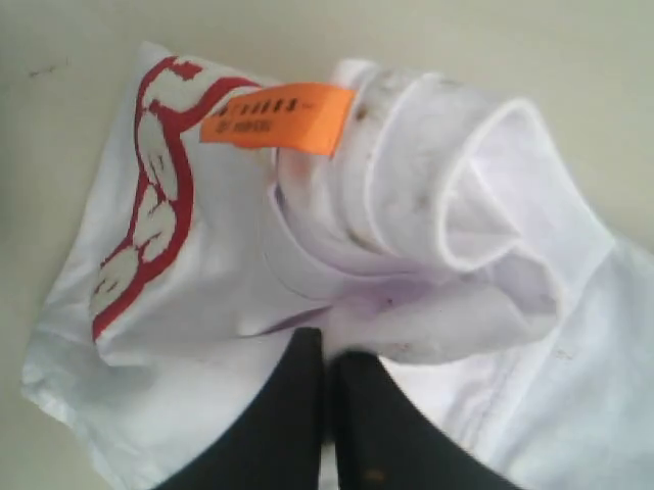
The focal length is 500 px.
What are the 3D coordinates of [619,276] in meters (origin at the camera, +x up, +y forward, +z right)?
(-0.016, 0.169, 0.098)

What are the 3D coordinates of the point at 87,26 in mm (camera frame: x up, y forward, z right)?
(142, 359, -168)

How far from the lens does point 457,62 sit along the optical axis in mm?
206

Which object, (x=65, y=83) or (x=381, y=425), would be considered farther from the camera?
(x=65, y=83)

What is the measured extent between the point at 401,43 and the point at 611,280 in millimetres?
128

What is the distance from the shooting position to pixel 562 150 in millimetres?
180

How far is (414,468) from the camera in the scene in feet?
0.213

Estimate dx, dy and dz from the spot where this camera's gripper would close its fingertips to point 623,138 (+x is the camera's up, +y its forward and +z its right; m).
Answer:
(0.063, 0.049, 0.098)

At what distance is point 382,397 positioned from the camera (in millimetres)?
85

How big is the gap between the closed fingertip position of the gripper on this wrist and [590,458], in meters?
0.104

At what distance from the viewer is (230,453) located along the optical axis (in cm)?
6.8

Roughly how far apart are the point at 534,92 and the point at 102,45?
29.0 cm

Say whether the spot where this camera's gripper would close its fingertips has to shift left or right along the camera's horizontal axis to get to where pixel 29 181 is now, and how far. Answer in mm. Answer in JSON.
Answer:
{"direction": "left", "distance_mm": 226}

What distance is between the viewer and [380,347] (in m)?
0.108

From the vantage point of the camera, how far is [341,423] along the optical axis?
0.309 feet

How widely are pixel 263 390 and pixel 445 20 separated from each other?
17.8 cm

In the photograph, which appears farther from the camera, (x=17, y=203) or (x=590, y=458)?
(x=17, y=203)

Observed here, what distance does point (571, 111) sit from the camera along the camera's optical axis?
0.589 feet

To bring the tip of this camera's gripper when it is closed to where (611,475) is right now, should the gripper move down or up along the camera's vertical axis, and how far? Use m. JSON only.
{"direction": "down", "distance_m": 0.045}

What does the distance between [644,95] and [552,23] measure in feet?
0.139

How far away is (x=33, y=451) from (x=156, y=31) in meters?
0.295

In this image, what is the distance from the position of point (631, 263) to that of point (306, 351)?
12.3 centimetres

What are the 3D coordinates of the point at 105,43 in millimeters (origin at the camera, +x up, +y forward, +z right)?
(125, 346, -150)

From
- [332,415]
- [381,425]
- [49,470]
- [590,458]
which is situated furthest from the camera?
[49,470]

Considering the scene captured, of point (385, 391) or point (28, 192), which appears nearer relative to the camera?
point (385, 391)

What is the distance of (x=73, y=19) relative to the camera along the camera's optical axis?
14.54 inches

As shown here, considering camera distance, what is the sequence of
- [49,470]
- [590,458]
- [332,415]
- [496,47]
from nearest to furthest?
[332,415] < [590,458] < [496,47] < [49,470]
